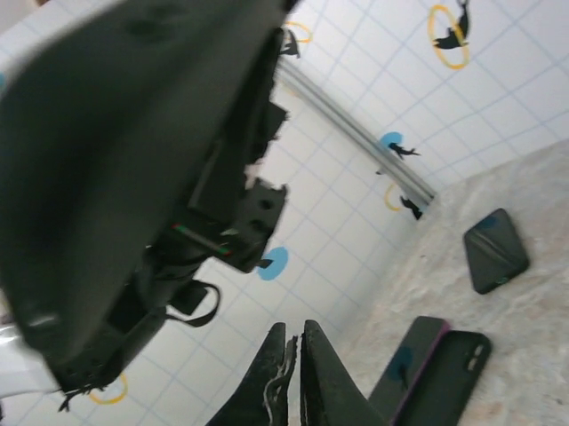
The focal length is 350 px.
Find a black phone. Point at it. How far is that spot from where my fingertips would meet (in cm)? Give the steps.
Where the fingertips would meet: at (295, 340), depth ~ 9.5 cm
Black phone: at (496, 255), depth ~ 45.0 cm
Forward = object depth - fingertip depth = 45.0 - 9.5 = 35.5 cm
Right of the fingertips ~ 27.0 cm
Down from the fingertips ~ 2.0 cm
Straight-line distance = sqrt(forward**2 + right**2 + down**2) = sqrt(35.5**2 + 27.0**2 + 2.0**2) = 44.6 cm
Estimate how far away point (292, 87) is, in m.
0.84
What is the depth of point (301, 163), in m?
0.82
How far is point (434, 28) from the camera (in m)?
0.55
